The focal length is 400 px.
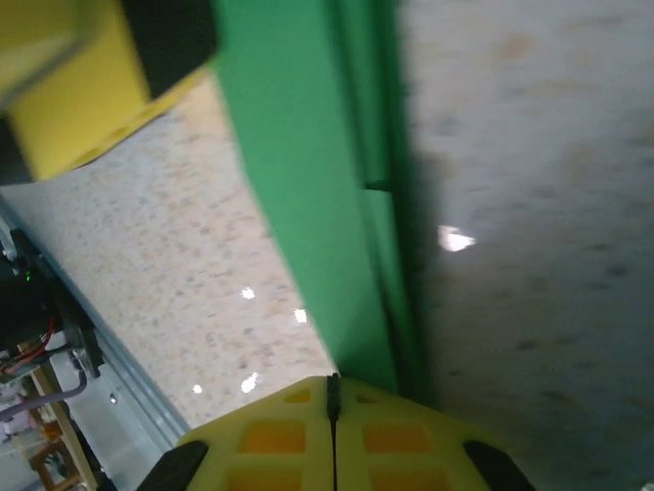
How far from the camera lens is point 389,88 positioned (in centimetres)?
6.7

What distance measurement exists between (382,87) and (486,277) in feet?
0.12

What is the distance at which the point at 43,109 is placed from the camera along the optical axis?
92 mm

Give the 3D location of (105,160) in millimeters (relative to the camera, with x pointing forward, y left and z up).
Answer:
(174, 98, 39)

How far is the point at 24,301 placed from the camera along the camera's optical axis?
0.35 m

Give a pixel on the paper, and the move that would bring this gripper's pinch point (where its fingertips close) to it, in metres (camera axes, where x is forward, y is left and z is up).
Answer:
(307, 204), offset (-0.006, 0.006, 0.045)

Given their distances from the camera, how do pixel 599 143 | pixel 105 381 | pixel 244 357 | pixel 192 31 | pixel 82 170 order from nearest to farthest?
pixel 599 143, pixel 192 31, pixel 244 357, pixel 82 170, pixel 105 381

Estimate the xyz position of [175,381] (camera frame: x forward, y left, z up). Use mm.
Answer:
(215, 83, -71)

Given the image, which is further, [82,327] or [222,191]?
[82,327]

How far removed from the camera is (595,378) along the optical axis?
0.06 meters

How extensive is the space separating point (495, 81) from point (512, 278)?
0.03m

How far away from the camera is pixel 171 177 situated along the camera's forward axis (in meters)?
0.14

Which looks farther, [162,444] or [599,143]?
[162,444]

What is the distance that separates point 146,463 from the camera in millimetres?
375

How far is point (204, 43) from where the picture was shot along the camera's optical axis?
8.6 cm

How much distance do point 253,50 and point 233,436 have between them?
0.07 m

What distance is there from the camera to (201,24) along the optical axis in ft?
0.27
